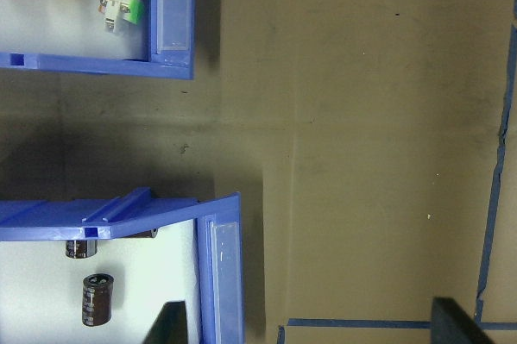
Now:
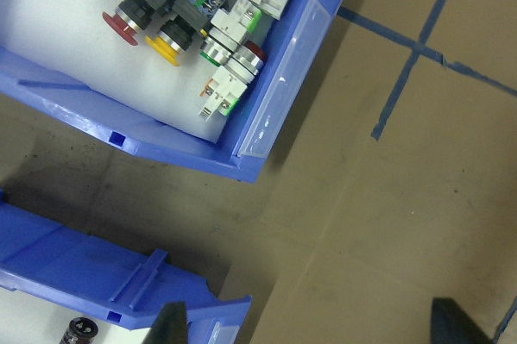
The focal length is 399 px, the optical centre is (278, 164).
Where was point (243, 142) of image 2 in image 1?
[157, 38]
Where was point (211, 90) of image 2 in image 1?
[105, 0]
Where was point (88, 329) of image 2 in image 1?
[103, 280]
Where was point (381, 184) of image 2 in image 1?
[321, 38]
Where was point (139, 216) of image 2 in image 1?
[110, 164]
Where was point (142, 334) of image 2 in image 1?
[158, 271]
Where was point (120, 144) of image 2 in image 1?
[22, 63]
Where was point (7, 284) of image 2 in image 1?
out of view
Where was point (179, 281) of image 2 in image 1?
[166, 204]
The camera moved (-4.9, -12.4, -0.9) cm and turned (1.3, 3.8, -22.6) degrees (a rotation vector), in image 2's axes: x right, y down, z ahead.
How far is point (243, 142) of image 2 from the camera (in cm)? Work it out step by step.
Same point in image 1: (157, 38)
Lens distortion: small
Corrected for the turn = (157, 38) rotated by (-1.3, -3.8, 22.6) degrees = (186, 3)
Parallax in y = 3 - 142 = -139 px
Pixels from centre = 3 - 164 = -161 px
Depth = (focal length × move down - pixels from centre × move ahead) / parallax = (399 × (-12.4) - (-161) × (-0.9)) / (-139) = (-4947.6 - 144.9) / (-139) = -5092.5 / (-139) = 36.6 cm
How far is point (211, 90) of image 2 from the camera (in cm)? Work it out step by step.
Same point in image 1: (105, 0)
Lens distortion: small
Corrected for the turn = (105, 0) rotated by (-1.3, -3.8, 22.6) degrees = (152, -53)
Parallax in y = -53 - 90 = -143 px
Pixels from centre = -53 - 164 = -217 px
Depth = (focal length × move down - pixels from centre × move ahead) / parallax = (399 × (-12.4) - (-217) × (-0.9)) / (-143) = (-4947.6 - 195.3) / (-143) = -5142.9 / (-143) = 36.0 cm
